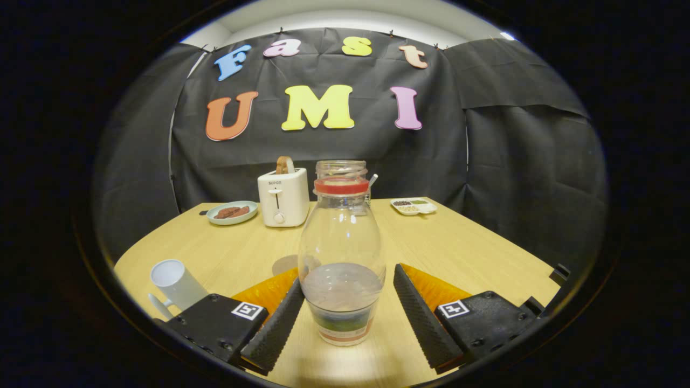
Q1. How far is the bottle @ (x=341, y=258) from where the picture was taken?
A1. Its depth is about 97 mm.

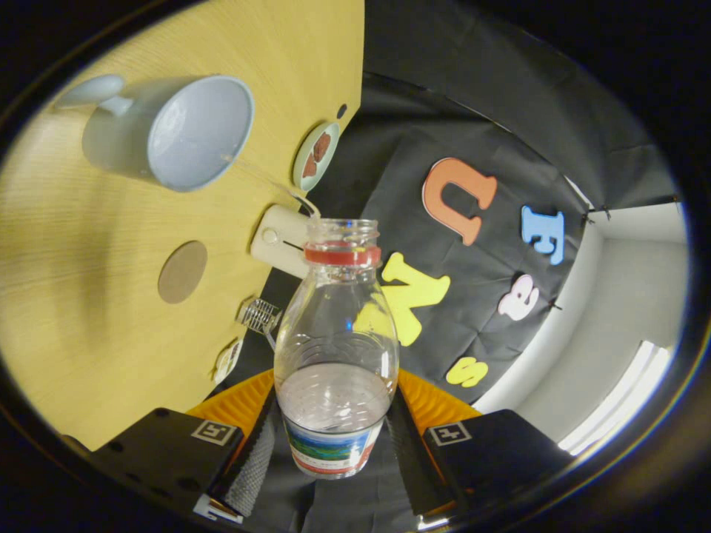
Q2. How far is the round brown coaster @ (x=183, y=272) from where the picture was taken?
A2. Its depth is about 298 mm.

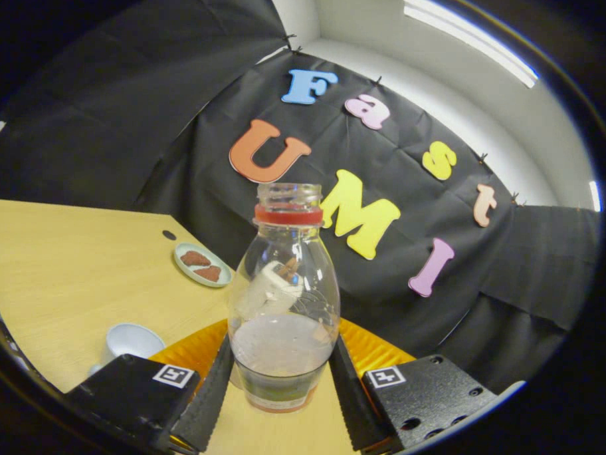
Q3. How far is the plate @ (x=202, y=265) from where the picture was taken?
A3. Its depth is about 600 mm.

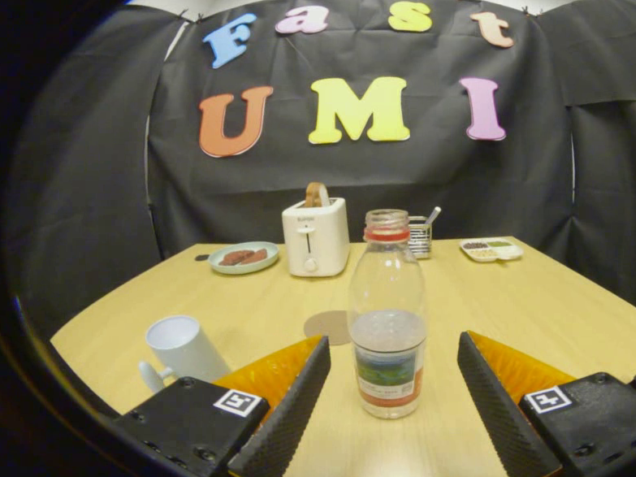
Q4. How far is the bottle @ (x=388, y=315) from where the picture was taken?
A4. Its depth is about 161 mm.

